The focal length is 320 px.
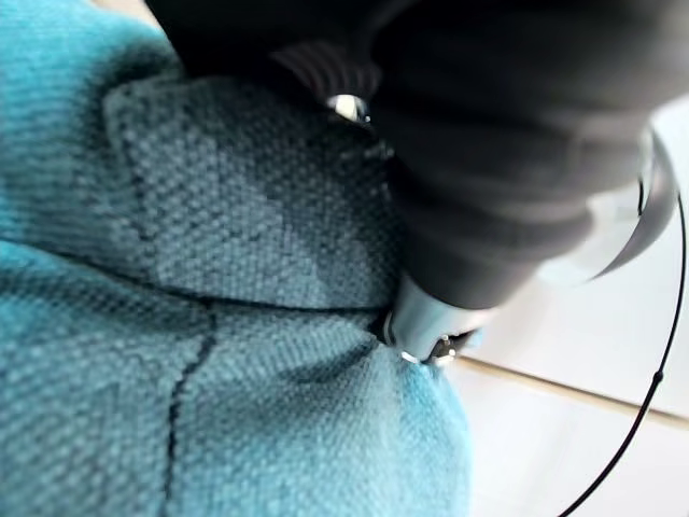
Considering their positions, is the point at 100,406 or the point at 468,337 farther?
the point at 468,337

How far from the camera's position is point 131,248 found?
7.0 cm

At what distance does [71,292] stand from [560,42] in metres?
0.099

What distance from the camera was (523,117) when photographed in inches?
1.99

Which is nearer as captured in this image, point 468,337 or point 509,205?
point 509,205

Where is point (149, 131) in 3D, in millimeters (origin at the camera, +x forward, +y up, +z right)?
(65, 27, -41)

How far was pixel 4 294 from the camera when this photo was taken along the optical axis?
0.216 ft

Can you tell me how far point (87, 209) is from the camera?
6.6 cm

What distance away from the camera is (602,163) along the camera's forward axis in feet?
0.170

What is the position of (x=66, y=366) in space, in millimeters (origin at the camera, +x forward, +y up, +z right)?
(63, -19, -56)

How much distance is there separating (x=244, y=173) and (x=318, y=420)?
0.058 m

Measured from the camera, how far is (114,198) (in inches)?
2.65

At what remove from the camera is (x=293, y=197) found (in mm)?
75

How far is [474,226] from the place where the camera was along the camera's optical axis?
64 millimetres

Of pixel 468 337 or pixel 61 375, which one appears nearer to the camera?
pixel 61 375

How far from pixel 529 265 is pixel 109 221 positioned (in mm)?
87

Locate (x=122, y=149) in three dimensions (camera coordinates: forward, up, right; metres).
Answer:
(0.064, 0.023, -0.046)

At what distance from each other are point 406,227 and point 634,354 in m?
0.940

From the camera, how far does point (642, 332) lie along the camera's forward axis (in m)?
0.734

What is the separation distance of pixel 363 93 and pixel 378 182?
0.020 metres

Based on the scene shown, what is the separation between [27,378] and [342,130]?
0.258 ft
